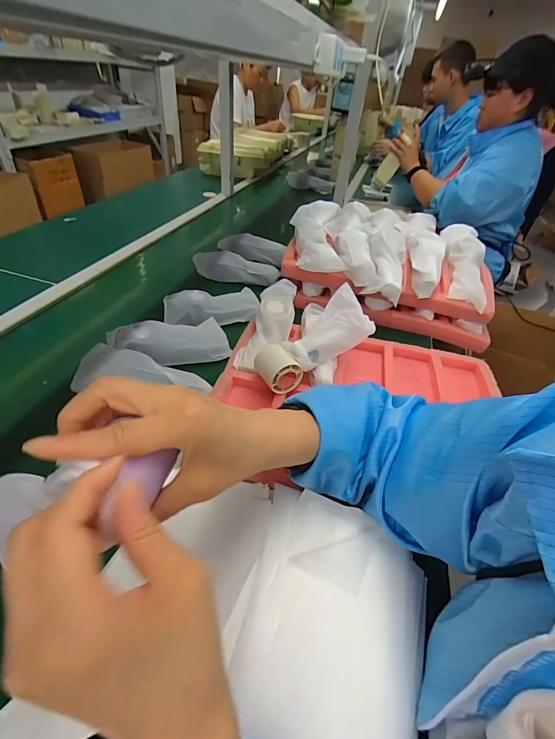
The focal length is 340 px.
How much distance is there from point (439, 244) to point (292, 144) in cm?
147.4

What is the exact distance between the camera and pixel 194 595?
159mm

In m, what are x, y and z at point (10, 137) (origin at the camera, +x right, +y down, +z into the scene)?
(-1.359, -1.181, 1.723)

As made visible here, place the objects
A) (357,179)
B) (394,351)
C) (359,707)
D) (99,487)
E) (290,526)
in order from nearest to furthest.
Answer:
1. (99,487)
2. (359,707)
3. (290,526)
4. (394,351)
5. (357,179)

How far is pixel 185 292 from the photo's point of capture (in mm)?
617

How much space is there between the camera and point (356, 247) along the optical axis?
65.2 centimetres

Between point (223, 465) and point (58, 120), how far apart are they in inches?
110.97

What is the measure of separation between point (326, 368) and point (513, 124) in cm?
111.0

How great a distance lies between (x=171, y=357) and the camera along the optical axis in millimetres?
538

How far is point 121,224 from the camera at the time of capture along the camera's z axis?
125.3cm

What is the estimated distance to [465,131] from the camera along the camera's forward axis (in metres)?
1.506

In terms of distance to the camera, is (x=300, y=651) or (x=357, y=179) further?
(x=357, y=179)

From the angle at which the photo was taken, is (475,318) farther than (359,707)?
Yes

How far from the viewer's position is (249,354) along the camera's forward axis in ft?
1.738

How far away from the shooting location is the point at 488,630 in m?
0.211

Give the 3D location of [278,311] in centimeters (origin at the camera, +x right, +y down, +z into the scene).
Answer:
(0.2, -9.8, 57.1)

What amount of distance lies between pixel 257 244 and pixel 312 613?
29.71 inches

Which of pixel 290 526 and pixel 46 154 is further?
pixel 46 154

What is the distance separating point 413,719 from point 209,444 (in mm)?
250

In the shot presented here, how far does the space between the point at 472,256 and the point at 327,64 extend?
0.423 metres

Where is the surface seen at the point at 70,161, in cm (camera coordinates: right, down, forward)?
(-122.2, -123.3, 200.5)

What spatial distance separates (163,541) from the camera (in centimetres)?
16.8

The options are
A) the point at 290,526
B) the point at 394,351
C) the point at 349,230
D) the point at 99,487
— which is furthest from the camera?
the point at 349,230
